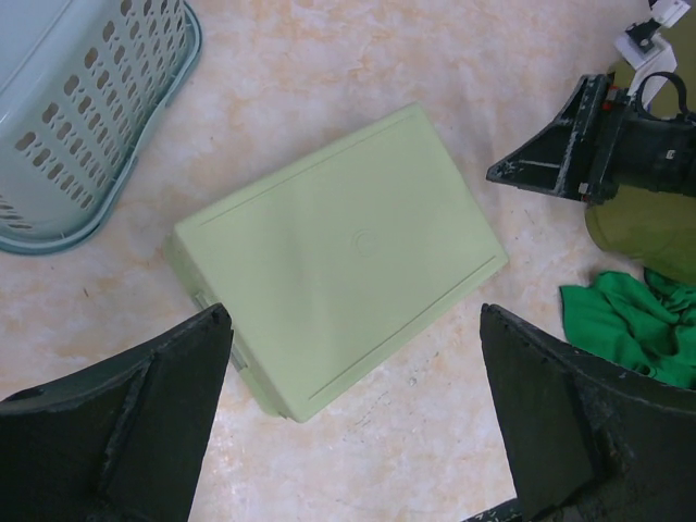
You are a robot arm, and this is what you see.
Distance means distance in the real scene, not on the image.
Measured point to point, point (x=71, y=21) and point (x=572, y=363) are 30.3 cm apart.
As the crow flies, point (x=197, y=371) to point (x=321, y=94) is 42.3 cm.
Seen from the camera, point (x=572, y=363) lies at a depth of 9.1 cm.
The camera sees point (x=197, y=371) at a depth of 11.8 cm.
